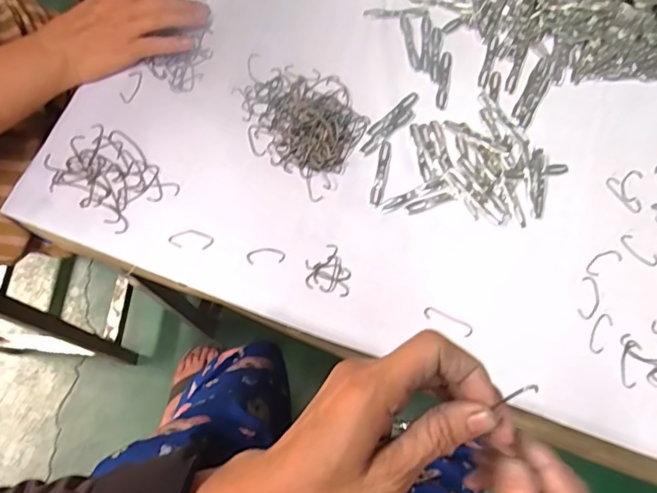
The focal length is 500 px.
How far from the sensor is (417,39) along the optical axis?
1.712 feet

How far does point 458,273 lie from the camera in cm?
44.4

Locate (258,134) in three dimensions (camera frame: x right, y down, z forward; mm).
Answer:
(-67, -108, 480)

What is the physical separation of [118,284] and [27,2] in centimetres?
59.5

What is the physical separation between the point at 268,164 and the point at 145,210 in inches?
4.74

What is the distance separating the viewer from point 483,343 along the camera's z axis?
0.421 metres

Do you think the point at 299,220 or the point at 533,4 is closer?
the point at 299,220

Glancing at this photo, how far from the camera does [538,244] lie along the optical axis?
0.454 meters

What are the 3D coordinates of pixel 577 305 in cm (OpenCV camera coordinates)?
(21.8, 5.2, 43.7)

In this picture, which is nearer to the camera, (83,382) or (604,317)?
(604,317)

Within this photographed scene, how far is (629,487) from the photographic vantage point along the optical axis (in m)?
1.080

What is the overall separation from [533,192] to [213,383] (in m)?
0.456

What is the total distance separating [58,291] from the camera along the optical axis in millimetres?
1208

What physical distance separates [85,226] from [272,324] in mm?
189

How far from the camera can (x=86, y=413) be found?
1.130 metres

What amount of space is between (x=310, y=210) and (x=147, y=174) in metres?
0.156

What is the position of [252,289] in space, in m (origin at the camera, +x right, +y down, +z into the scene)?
(-0.066, 0.037, 0.433)

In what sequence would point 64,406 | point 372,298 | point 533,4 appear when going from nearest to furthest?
point 372,298
point 533,4
point 64,406

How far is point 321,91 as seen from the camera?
49.7 cm

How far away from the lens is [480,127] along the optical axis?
0.488 meters

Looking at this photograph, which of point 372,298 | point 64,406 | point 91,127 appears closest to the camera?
point 372,298

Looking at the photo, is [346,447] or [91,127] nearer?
[346,447]

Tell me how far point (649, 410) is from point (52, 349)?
108.9 cm
